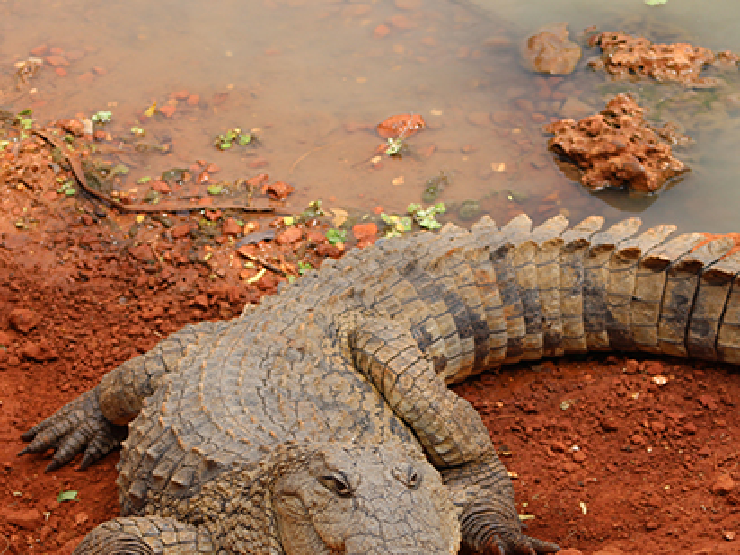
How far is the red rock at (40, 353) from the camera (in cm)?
599.0
